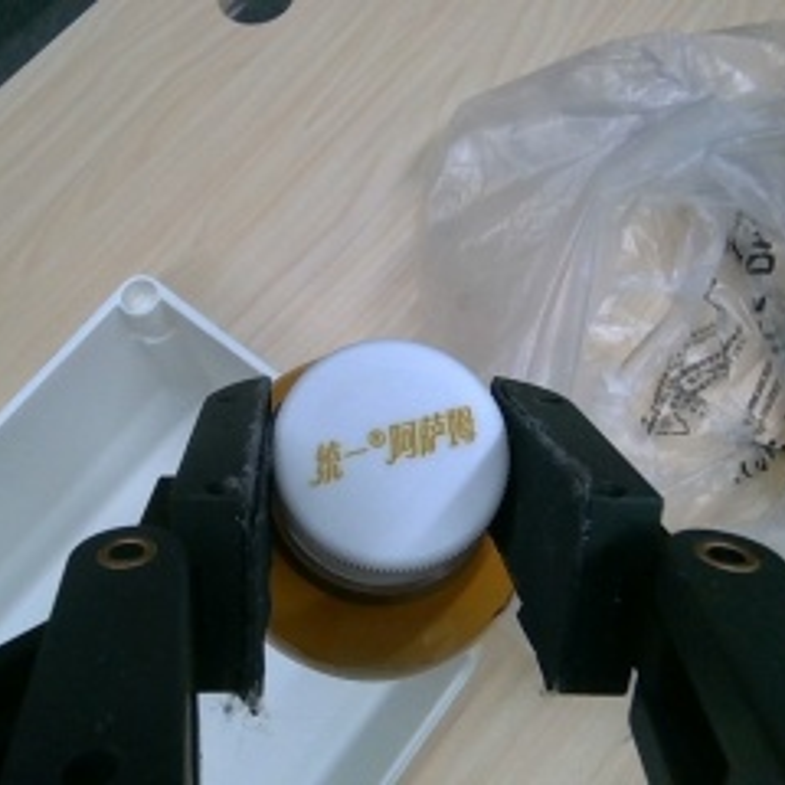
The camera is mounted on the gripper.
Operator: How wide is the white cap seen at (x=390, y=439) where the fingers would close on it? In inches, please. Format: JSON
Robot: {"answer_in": 1.2}
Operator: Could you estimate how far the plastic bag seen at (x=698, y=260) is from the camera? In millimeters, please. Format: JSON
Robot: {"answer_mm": 361}
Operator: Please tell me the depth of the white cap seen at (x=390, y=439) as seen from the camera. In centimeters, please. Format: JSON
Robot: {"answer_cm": 9.2}
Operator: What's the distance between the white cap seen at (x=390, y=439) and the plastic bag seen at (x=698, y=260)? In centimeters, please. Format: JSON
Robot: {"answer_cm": 33.4}
